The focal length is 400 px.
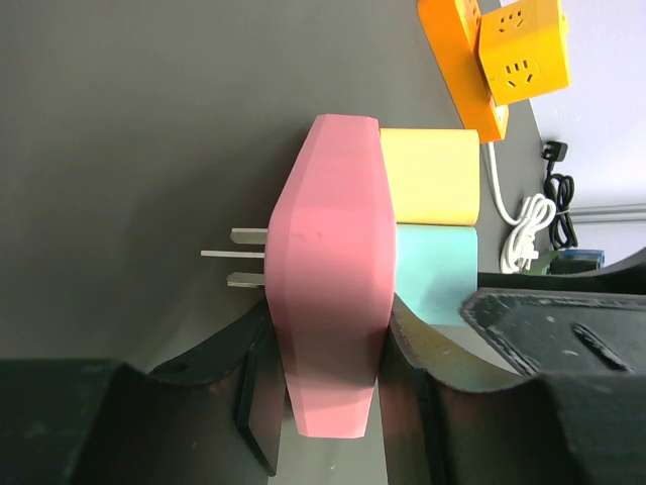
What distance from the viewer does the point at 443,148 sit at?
0.17 meters

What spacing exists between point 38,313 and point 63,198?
0.03m

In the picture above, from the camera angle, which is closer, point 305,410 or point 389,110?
point 305,410

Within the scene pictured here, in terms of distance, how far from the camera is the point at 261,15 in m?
0.18

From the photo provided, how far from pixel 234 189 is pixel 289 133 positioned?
0.150 ft

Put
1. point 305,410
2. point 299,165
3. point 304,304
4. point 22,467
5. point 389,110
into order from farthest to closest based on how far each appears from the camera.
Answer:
point 389,110 > point 305,410 > point 299,165 > point 304,304 > point 22,467

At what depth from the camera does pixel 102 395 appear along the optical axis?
0.110ft

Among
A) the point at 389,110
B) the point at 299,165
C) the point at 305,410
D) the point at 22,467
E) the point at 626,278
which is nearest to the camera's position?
the point at 22,467

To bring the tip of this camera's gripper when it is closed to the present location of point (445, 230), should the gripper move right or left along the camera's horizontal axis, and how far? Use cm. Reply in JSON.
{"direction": "right", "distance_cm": 5.1}

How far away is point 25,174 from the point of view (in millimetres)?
110

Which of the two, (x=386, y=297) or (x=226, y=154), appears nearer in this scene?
(x=386, y=297)

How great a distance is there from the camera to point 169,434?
0.05 metres

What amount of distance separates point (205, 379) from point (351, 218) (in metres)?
0.05

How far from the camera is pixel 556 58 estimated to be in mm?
298

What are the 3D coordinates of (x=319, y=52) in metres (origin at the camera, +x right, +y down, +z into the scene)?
(-0.005, -0.104, 0.214)

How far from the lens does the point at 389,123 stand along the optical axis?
272 millimetres

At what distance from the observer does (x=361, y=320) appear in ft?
0.33

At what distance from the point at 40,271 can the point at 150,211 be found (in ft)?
0.12

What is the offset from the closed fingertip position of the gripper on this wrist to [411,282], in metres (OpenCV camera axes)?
(0.034, -0.003, 0.016)

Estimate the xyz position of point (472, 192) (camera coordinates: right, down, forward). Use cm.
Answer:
(6.2, -2.2, 16.8)

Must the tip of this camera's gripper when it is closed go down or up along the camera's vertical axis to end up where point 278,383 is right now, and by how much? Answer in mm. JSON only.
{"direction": "down", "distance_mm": 21}

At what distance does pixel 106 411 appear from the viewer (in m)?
0.03

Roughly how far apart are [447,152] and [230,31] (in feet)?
0.35

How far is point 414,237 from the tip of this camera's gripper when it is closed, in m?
0.05

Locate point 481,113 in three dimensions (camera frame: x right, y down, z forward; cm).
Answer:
(14.5, -12.2, 37.0)

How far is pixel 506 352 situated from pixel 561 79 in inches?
10.71
